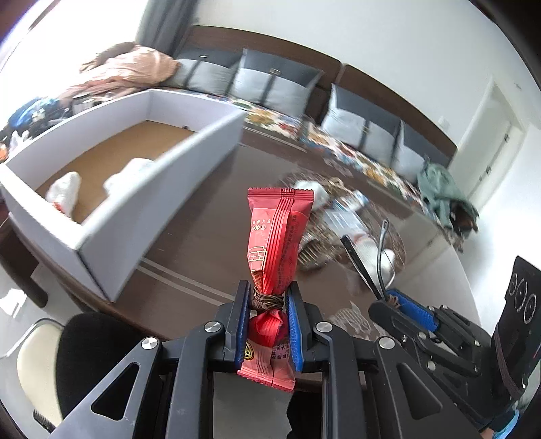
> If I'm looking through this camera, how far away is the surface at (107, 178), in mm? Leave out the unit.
288
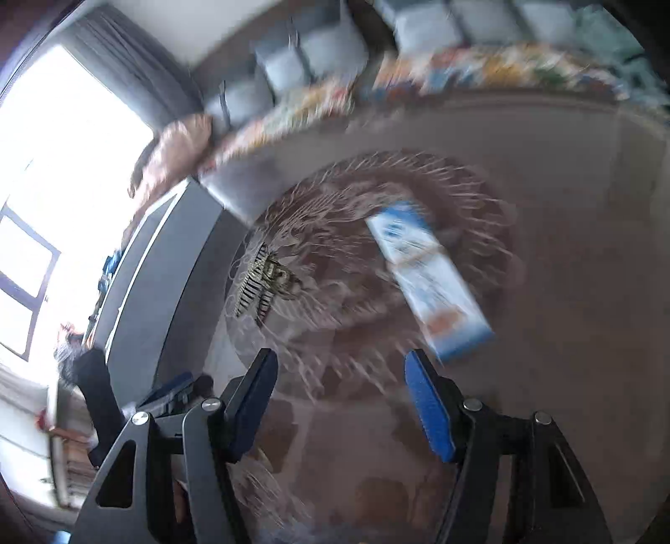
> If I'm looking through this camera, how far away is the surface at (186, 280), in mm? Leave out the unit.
405
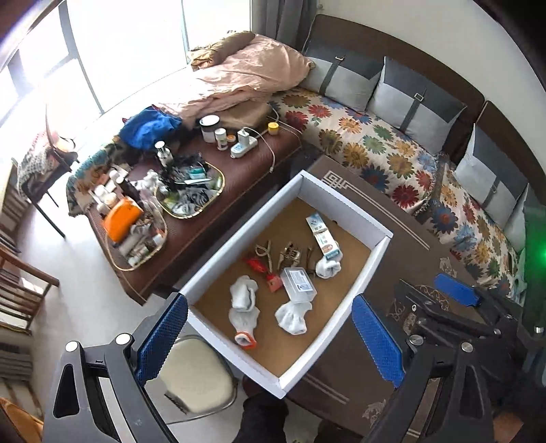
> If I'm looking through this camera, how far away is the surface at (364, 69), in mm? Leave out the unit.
898
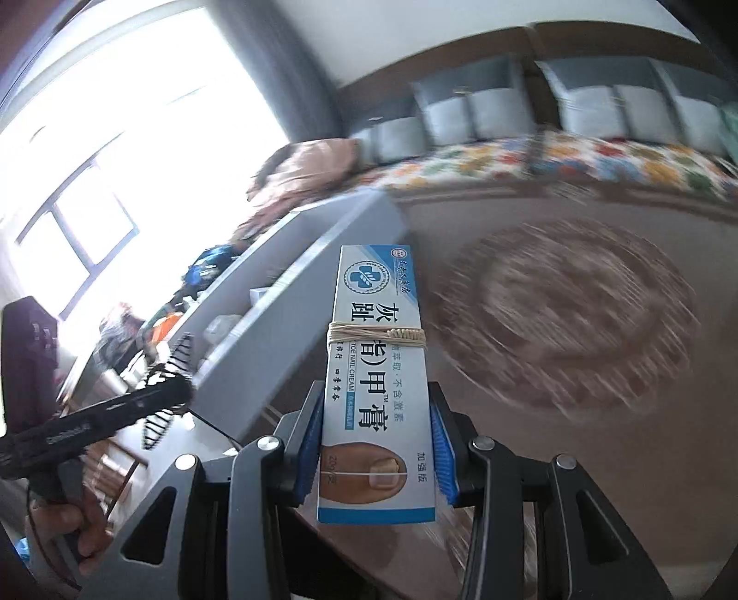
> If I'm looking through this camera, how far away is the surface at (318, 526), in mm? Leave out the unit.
218
